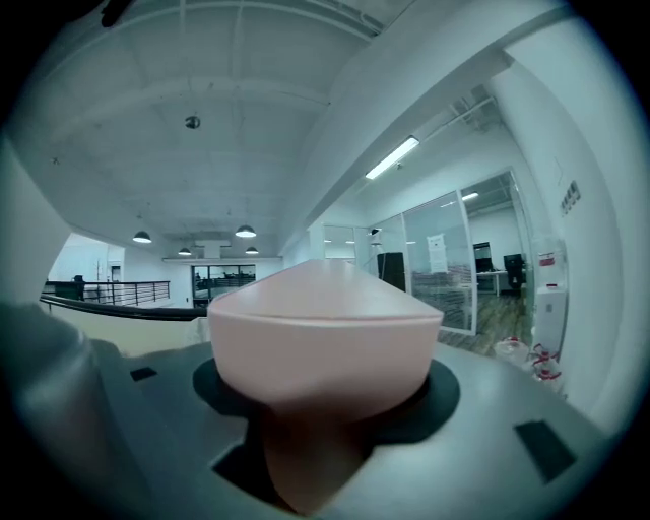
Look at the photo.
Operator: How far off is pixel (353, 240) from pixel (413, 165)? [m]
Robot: About 2.29 meters.
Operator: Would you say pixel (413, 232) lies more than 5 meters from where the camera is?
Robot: no
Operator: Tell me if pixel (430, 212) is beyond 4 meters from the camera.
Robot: no
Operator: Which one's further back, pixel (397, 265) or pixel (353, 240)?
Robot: Pixel (353, 240) is farther.
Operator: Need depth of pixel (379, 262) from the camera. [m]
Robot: It's about 1.15 meters away.
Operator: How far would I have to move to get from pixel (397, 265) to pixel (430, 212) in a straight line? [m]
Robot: Roughly 2.13 meters.
